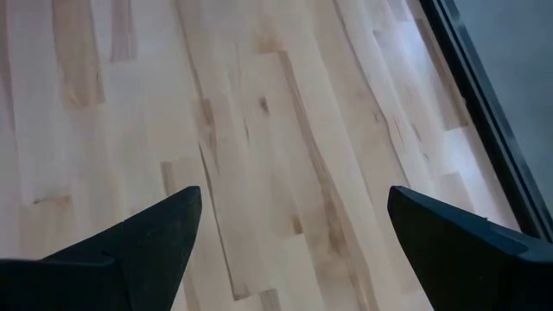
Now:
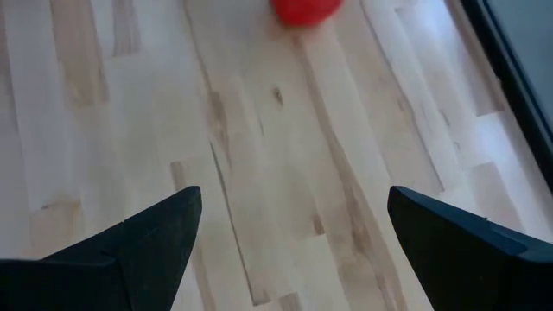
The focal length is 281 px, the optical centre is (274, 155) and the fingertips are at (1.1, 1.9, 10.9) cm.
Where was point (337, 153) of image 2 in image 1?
[316, 159]
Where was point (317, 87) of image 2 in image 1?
[301, 99]
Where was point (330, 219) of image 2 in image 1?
[308, 220]
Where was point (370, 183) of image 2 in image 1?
[346, 187]
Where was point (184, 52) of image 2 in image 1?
[178, 60]
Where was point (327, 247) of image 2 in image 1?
[305, 246]
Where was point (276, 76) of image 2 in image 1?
[263, 87]
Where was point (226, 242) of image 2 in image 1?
[211, 240]
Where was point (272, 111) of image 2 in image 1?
[258, 118]
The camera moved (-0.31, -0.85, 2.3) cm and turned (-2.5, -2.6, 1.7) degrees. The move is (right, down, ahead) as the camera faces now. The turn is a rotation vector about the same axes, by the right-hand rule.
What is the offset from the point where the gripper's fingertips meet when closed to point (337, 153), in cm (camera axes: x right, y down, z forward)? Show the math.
In image 1: (316, 159)
Lens distortion: small
Without the rotation = (316, 159) rotated by (2.5, 2.6, -1.7) degrees = (329, 145)
Disparity in x = 329 - 337 = -8 px, too small to triangulate
Depth ≈ 30.7 cm
Right of the camera = (x - centre x) * depth / focal length = (337 - 274) * 30.7 / 281 = 6.9 cm
Down from the camera = (y - centre y) * depth / focal length = (153 - 155) * 30.7 / 281 = -0.2 cm
Offset = (right, down, depth) - fingertips = (6.9, -0.2, 30.7) - (1.1, 1.9, 10.9) = (5.8, -2.1, 19.8) cm
Would the fingertips close on that exact spot? no
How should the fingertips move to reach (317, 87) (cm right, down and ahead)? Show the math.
In image 1: (301, 99)
Lens distortion: small
Without the rotation = (301, 99) rotated by (2.5, 2.6, -1.7) degrees = (312, 85)
Disparity in x = 312 - 317 = -5 px, too small to triangulate
Depth ≈ 32.1 cm
Right of the camera = (x - centre x) * depth / focal length = (317 - 274) * 32.1 / 281 = 4.9 cm
Down from the camera = (y - centre y) * depth / focal length = (87 - 155) * 32.1 / 281 = -7.8 cm
Offset = (right, down, depth) - fingertips = (4.9, -7.8, 32.1) - (1.1, 1.9, 10.9) = (3.8, -9.7, 21.2) cm
Would the fingertips close on that exact spot? no
